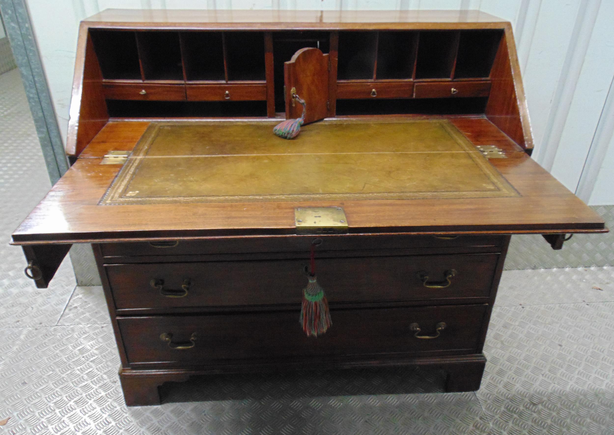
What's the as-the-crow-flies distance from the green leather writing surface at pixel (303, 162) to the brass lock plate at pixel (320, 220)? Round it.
0.2 metres

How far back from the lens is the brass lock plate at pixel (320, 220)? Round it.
1.0 metres

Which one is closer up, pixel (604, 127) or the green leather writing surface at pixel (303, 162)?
the green leather writing surface at pixel (303, 162)

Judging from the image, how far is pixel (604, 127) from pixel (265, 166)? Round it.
1.0 metres

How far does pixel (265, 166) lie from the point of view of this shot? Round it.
1.2 metres

